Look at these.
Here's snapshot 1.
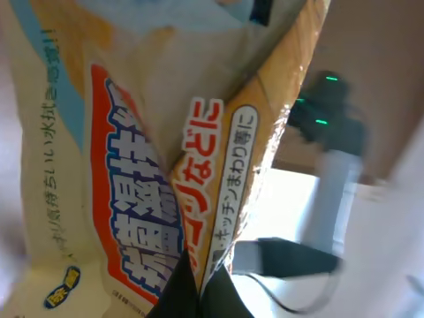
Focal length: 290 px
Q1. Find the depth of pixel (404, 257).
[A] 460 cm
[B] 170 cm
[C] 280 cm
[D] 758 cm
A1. B

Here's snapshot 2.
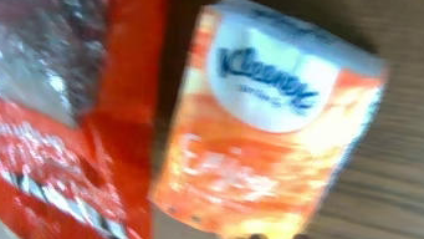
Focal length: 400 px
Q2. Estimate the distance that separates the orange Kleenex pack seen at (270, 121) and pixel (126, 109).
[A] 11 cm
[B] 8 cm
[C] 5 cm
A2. C

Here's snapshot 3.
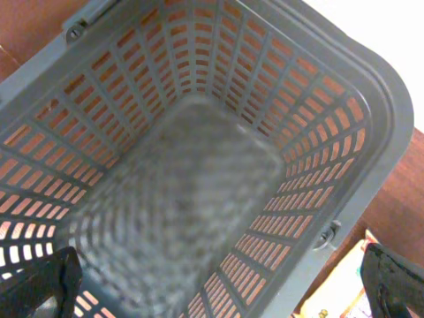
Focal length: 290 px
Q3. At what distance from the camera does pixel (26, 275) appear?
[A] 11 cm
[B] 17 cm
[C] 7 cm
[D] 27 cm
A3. C

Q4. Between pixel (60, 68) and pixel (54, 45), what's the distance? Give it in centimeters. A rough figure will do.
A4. 2 cm

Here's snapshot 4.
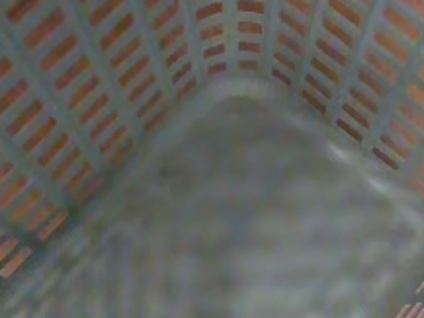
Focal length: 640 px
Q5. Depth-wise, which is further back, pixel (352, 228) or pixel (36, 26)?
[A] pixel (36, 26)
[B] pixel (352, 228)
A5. B

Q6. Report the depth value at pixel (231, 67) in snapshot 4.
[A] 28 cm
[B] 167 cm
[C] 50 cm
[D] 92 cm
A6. C

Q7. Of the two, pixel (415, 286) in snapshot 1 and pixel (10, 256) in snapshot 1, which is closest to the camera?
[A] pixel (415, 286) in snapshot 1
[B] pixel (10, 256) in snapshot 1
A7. B

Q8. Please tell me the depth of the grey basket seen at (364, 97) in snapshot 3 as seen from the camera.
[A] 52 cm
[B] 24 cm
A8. B

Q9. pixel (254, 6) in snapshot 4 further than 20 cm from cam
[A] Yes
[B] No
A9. A

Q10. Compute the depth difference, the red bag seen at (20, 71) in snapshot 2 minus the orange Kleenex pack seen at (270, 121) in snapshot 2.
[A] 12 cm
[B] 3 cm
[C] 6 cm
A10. B

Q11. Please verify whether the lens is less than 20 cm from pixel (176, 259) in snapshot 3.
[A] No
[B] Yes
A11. A

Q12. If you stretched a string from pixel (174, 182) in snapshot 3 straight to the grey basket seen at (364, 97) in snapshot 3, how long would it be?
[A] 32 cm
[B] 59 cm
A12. A

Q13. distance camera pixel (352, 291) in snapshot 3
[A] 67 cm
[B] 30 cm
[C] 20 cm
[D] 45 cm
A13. D

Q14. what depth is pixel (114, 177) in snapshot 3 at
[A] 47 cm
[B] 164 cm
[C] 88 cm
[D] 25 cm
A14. A

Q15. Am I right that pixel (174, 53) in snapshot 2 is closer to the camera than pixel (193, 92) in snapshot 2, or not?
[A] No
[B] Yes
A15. A

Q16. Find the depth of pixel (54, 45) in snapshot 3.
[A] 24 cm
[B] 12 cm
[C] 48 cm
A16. A

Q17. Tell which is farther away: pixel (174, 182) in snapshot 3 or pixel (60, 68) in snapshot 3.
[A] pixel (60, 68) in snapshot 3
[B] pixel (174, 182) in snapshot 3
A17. B

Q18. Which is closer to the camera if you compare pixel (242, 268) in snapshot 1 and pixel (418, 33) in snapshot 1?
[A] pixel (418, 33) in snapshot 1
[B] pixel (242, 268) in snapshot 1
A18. B

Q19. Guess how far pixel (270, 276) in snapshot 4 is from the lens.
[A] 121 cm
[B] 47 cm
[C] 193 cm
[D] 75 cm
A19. B

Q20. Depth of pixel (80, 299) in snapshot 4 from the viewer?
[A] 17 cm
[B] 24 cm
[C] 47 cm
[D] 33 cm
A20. C

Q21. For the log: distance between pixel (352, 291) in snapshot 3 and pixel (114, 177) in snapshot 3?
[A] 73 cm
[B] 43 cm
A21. B

